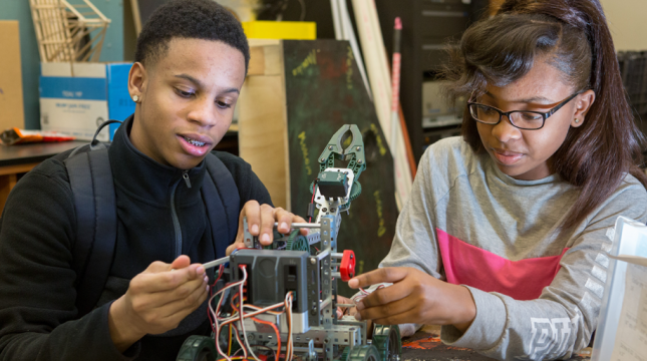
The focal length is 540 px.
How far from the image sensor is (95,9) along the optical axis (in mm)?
2537

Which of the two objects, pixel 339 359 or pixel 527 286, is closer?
pixel 339 359

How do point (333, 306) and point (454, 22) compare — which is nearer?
point (333, 306)

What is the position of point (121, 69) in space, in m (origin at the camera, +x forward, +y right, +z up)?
(2.36, -0.88, 0.48)

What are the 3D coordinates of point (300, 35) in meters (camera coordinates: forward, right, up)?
(2.92, -0.12, 0.78)

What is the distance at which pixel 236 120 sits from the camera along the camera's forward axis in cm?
273

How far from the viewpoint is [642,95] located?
2307 millimetres

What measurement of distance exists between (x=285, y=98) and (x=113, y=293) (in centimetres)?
148

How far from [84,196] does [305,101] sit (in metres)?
1.57

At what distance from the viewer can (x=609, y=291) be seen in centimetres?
78

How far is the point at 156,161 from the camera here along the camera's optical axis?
3.52 ft

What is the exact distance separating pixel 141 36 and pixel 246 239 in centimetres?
50

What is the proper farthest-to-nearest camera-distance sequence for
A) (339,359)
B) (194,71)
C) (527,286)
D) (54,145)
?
(54,145) > (527,286) > (194,71) > (339,359)

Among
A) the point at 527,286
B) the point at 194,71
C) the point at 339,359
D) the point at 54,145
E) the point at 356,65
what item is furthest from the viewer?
the point at 356,65

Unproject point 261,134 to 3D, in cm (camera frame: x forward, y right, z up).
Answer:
(249, -29, 21)

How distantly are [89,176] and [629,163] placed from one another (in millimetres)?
1165

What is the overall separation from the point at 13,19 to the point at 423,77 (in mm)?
2042

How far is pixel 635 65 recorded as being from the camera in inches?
89.2

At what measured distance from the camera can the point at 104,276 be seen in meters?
1.05

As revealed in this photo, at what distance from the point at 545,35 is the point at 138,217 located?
91 cm

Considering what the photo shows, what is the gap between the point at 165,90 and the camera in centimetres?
104

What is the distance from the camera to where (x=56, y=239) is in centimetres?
98

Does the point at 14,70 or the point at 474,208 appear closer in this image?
the point at 474,208
